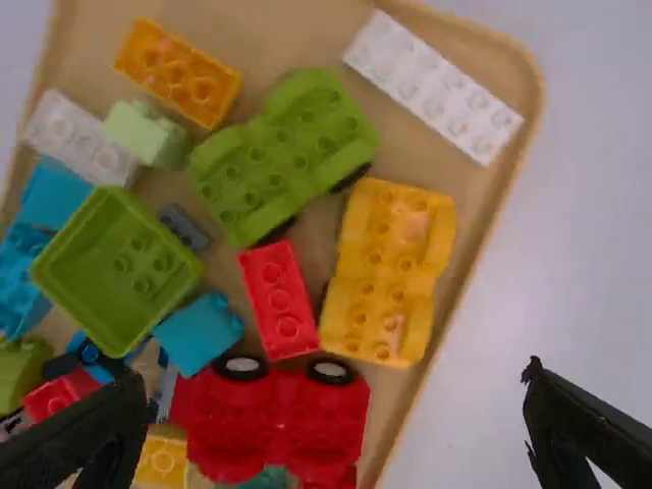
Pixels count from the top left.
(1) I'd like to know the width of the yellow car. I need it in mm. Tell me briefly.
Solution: 53 millimetres, roughly.
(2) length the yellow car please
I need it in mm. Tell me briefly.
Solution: Roughly 95 millimetres.
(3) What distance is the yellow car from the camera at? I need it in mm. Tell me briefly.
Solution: 207 millimetres or so.
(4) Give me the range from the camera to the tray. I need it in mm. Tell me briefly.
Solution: 219 millimetres or so.
